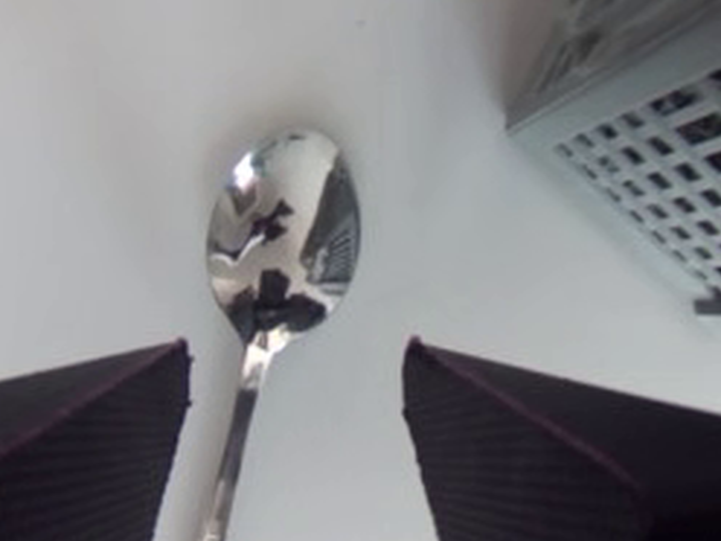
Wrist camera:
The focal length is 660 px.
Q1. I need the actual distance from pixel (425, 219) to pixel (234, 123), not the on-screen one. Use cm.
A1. ~4.5 cm

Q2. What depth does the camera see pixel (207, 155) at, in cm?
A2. ~13.0 cm

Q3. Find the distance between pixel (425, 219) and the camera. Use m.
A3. ~0.138 m

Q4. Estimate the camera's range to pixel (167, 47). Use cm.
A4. ~12.9 cm

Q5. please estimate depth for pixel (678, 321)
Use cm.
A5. ~14.9 cm

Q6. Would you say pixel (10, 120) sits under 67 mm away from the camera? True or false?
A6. False

